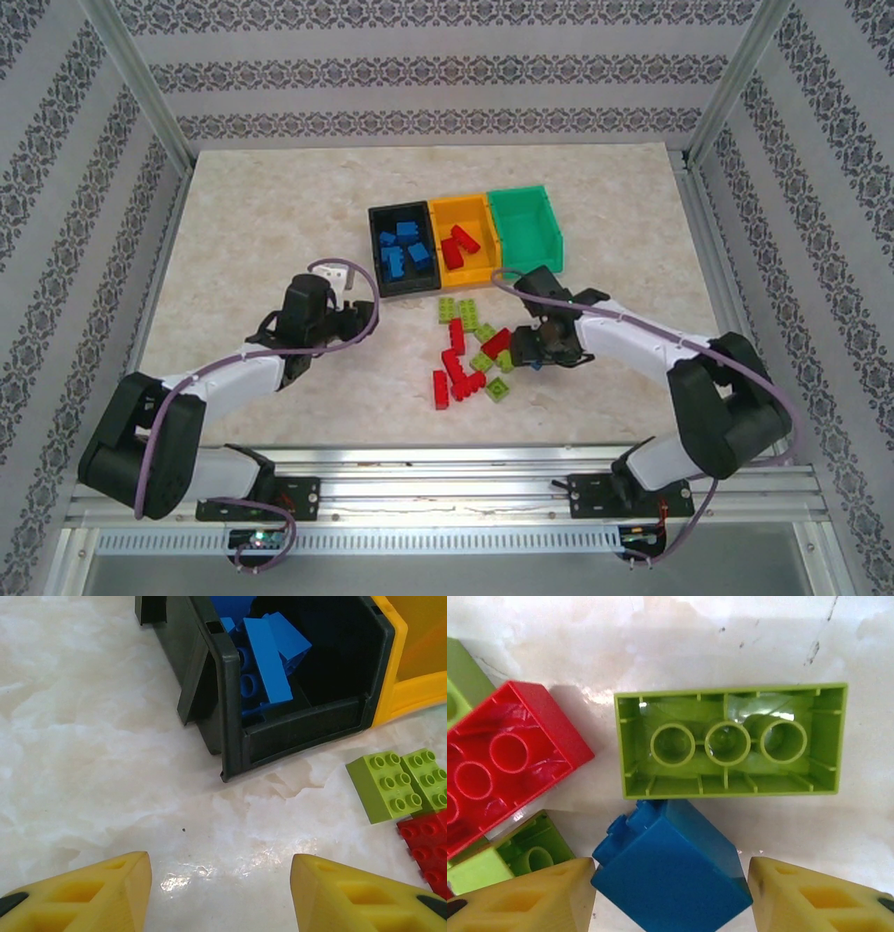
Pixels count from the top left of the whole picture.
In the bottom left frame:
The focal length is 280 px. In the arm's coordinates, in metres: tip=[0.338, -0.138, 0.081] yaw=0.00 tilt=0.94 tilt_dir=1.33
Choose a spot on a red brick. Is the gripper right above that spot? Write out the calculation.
Red brick: at (426, 841)
Where the gripper would land: (183, 878)
Error right in the picture ≈ 0.168 m
Error up in the picture ≈ 0.026 m
Picture right, in the arm's axes = (cos(yaw), sin(yaw)) = (cos(0.00), sin(0.00)) = (1.000, 0.000)
Picture up, in the arm's axes = (-sin(yaw), cos(yaw)) = (0.000, 1.000)
Move = error right × picture right + error up × picture up = 0.168 × (1.000, 0.000) + 0.026 × (0.000, 1.000) = (0.168, 0.026) m
Goal = tip + move = (0.338, -0.138) + (0.168, 0.026) = (0.506, -0.112) m
Length of the move = √(0.168² + 0.026²) = 0.170 m
Lined up (within 0.02 m)? 0.170 ≥ 0.02, so no
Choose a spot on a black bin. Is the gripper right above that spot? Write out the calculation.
Black bin: at (300, 729)
Where the gripper would land: (183, 878)
Error right in the picture ≈ 0.058 m
Error up in the picture ≈ 0.082 m
Picture right, in the arm's axes = (cos(yaw), sin(yaw)) = (cos(0.00), sin(0.00)) = (1.000, 0.000)
Picture up, in the arm's axes = (-sin(yaw), cos(yaw)) = (0.000, 1.000)
Move = error right × picture right + error up × picture up = 0.058 × (1.000, 0.000) + 0.082 × (0.000, 1.000) = (0.058, 0.082) m
Goal = tip + move = (0.338, -0.138) + (0.058, 0.082) = (0.396, -0.056) m
Length of the move = √(0.058² + 0.082²) = 0.100 m
Lined up (within 0.02 m)? 0.100 ≥ 0.02, so no
